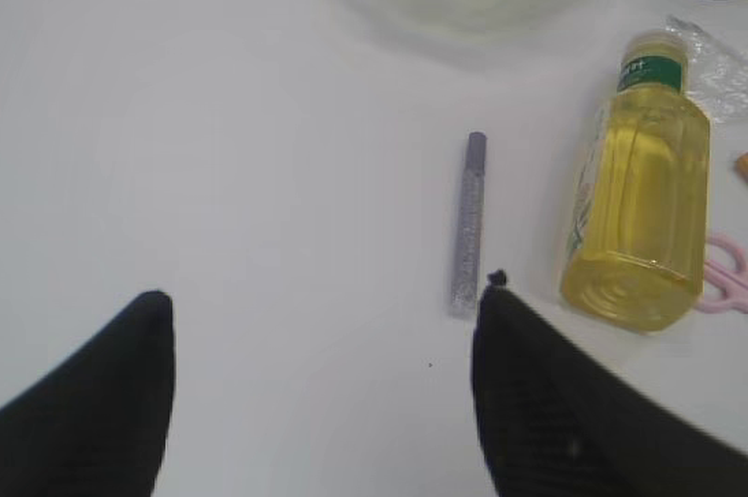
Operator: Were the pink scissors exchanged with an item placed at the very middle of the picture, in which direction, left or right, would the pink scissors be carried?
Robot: left
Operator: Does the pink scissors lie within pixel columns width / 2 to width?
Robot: yes
